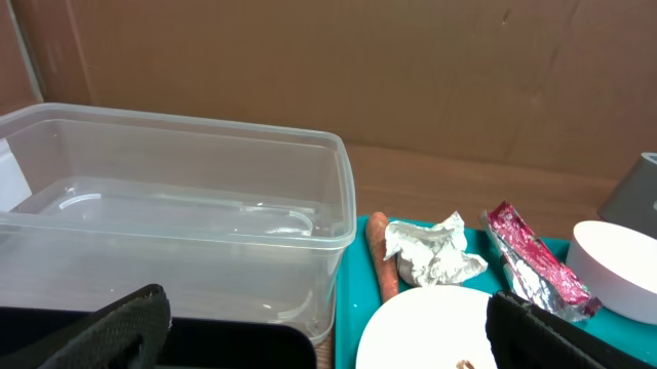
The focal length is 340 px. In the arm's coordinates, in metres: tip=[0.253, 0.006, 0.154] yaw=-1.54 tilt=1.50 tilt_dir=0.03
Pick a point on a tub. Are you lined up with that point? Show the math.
Tub: at (205, 221)
Spot straight below the gripper: below the image
Gap right in the image: about -0.115 m
Gap up in the image: about 0.231 m
Image right, in the arm's axes = (cos(yaw), sin(yaw)) = (cos(-1.54), sin(-1.54)) = (0.031, -1.000)
Image up, in the arm's axes = (-sin(yaw), cos(yaw)) = (1.000, 0.031)
Move = gap right * image right + gap up * image up = -0.115 * (0.031, -1.000) + 0.231 * (1.000, 0.031) = (0.227, 0.122) m
New position = tip + move = (0.253, 0.006) + (0.227, 0.122) = (0.480, 0.128) m
Length of the move = sqrt(0.227^2 + 0.122^2) = 0.258 m
Lined up (within 0.02 m)? 0.258 >= 0.02, so no
